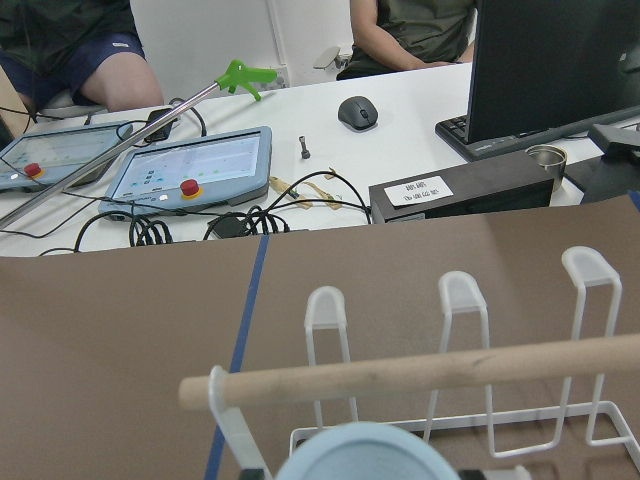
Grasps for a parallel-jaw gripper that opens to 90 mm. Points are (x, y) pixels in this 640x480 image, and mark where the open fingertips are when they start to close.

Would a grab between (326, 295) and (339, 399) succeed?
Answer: Yes

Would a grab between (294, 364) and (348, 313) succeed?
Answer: Yes

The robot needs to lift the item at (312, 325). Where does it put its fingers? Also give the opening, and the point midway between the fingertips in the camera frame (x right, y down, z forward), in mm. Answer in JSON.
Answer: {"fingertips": [[296, 345], [371, 337]], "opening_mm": 41, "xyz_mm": [7, 56, 251]}

